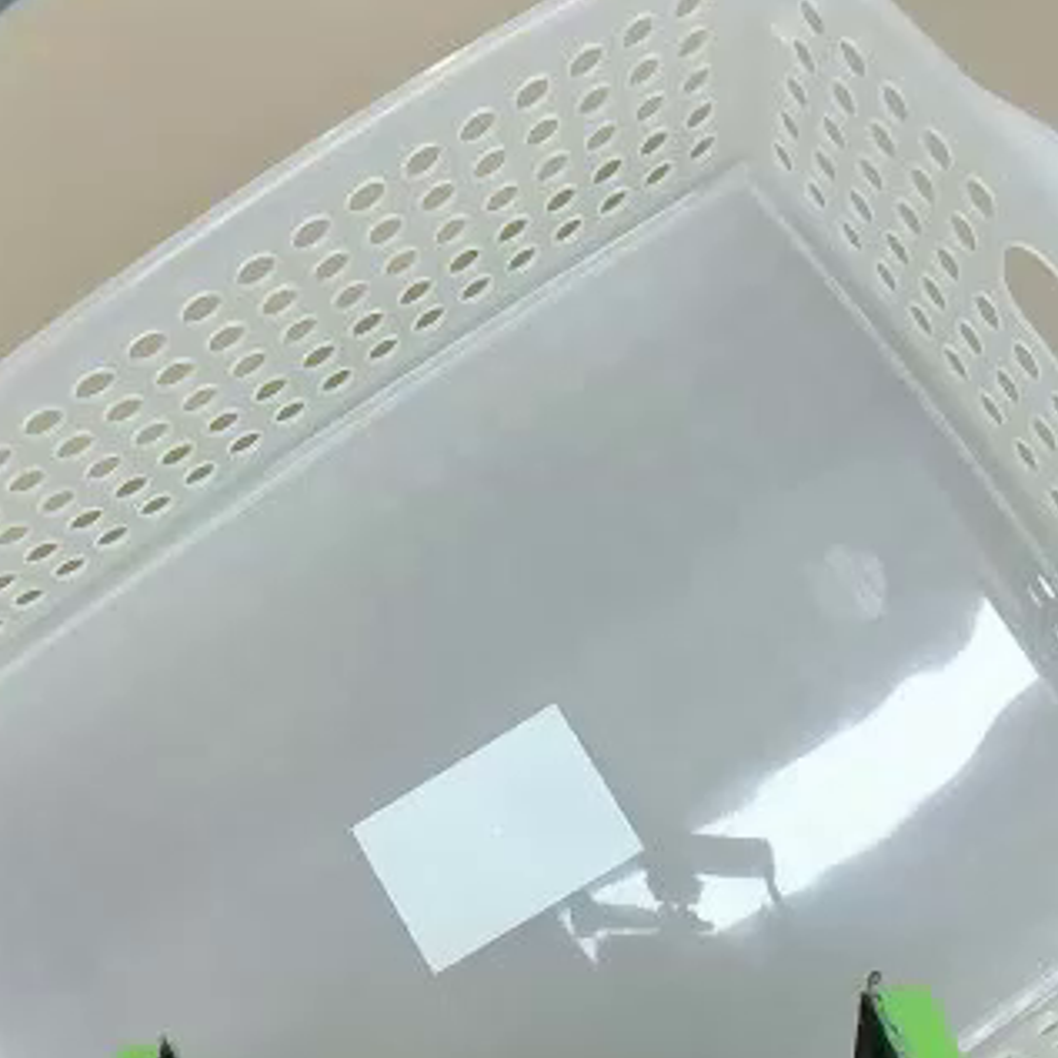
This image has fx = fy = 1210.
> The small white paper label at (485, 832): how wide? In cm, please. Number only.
3.5
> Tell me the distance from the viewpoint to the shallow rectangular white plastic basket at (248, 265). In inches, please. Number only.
8.1
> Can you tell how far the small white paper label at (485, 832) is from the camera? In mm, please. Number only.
245
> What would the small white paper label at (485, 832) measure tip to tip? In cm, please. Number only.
5.0
